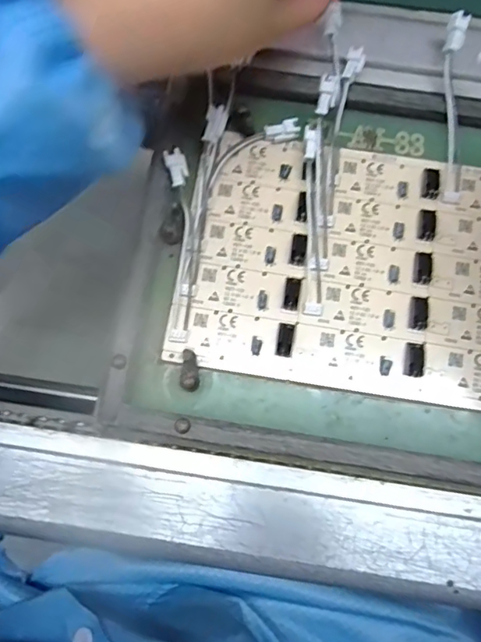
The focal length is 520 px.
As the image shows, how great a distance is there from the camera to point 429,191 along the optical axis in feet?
0.906

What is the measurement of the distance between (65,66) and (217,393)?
0.159m

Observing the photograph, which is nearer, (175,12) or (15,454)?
(175,12)

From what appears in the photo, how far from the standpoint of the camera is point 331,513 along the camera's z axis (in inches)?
9.53

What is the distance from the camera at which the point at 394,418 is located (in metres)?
0.258

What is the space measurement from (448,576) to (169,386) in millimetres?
155

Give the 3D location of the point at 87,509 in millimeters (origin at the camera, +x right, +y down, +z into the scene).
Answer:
(-69, 86, 245)

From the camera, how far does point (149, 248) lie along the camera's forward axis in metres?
0.271

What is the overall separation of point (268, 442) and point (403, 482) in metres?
0.068

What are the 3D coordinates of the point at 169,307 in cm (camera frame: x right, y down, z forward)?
(-3.6, -0.7, 27.1)

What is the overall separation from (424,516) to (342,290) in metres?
0.114

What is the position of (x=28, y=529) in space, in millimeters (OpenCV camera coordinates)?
(-97, 95, 247)

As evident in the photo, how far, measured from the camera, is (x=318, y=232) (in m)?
0.272

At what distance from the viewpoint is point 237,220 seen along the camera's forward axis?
0.279m

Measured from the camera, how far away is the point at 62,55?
6.56 inches

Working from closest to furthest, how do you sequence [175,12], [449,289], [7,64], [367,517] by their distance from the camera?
[7,64] < [175,12] < [367,517] < [449,289]

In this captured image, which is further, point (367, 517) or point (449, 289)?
point (449, 289)

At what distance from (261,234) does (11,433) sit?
0.158 meters

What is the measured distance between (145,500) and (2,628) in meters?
0.212

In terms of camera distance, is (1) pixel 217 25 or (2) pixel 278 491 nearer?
(1) pixel 217 25

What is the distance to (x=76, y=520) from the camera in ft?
0.805

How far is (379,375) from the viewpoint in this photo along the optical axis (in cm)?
26.1

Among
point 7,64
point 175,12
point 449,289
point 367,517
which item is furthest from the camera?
point 449,289
